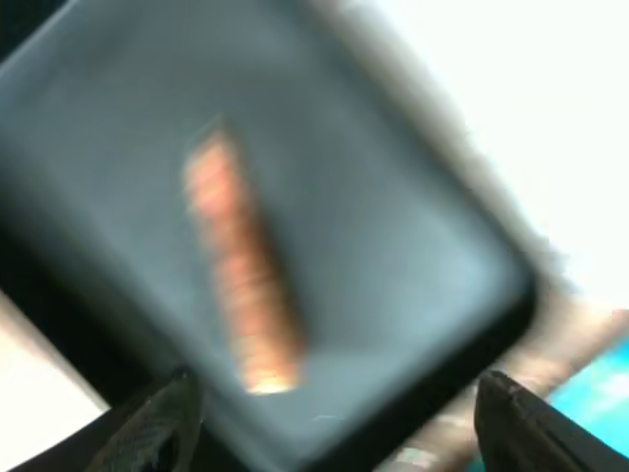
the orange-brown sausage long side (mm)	129
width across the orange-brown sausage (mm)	33
